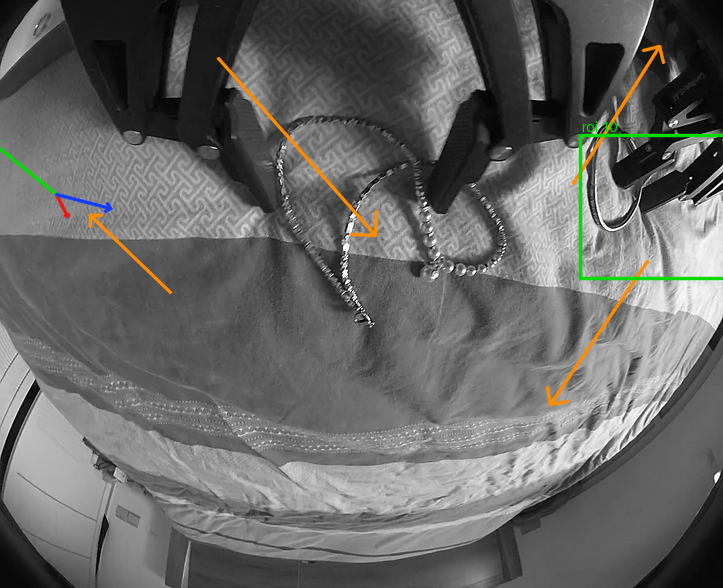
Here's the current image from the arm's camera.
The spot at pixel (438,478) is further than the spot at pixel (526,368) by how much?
The depth offset of the spot at pixel (438,478) relative to the spot at pixel (526,368) is 14.4 cm.

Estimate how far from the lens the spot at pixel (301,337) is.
Along the camera's viewing axis, the spot at pixel (301,337) is 14.4 cm out.

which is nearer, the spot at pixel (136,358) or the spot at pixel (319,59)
Between the spot at pixel (319,59) and the spot at pixel (136,358), the nearer to the camera turns out to be the spot at pixel (319,59).

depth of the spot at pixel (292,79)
Measured from the camera, the spot at pixel (292,79) is 8.1 cm away.

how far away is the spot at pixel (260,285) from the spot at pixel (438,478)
The 3D distance between the spot at pixel (438,478) and the spot at pixel (260,285) comes to 38.5 cm.

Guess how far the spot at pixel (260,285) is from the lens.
The scene depth at the spot at pixel (260,285) is 12.5 cm.

